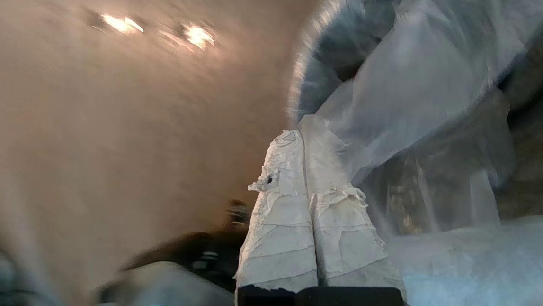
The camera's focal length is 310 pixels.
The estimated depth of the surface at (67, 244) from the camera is 1017 mm.
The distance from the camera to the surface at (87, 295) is 1067 mm.
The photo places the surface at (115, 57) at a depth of 696 mm.
